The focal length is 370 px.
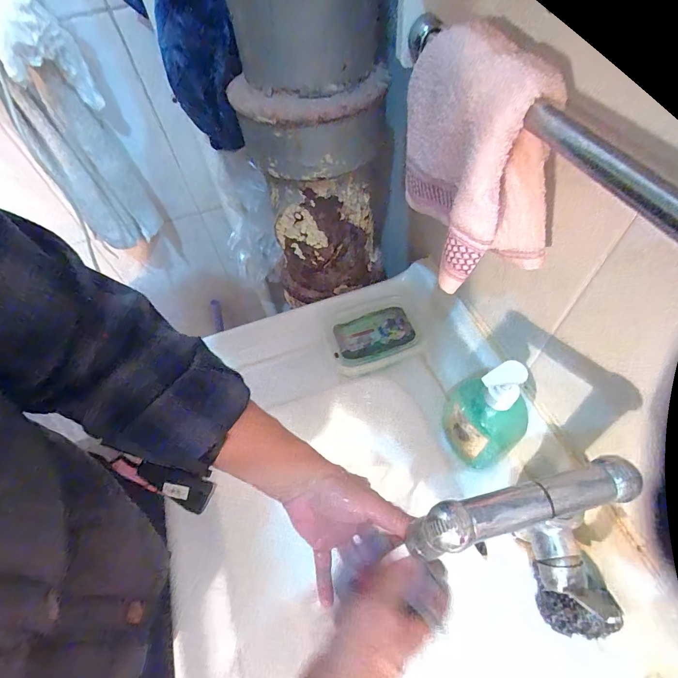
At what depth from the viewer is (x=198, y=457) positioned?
0.33 m

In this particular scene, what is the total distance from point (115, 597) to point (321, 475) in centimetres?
18.1

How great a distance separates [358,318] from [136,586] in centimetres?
40.9

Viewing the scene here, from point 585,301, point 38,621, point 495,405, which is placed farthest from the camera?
point 495,405

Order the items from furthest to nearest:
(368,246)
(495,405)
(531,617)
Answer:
(368,246) → (531,617) → (495,405)

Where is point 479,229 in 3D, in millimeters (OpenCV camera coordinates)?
(104, -81, 277)

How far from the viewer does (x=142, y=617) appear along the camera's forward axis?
287 mm

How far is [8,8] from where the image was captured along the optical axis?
0.39 m

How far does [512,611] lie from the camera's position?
0.45 meters

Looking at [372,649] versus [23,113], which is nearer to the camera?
[372,649]

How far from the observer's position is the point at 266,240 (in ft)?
2.25

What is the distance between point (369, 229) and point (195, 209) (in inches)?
12.98

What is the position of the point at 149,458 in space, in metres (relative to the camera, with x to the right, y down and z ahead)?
(-0.166, 0.105, 0.328)

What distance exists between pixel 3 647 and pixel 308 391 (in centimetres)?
42.3

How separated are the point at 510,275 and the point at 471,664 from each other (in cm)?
47.2

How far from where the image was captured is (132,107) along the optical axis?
556 millimetres

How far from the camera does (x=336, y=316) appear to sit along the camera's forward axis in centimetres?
58.5

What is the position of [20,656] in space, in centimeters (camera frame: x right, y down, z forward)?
(-18.1, 18.1, 21.2)

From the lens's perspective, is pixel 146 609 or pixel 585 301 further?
pixel 585 301

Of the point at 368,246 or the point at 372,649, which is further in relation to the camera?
the point at 368,246

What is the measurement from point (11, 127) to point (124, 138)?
0.489 ft

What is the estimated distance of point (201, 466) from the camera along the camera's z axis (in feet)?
1.11

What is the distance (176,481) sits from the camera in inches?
13.48
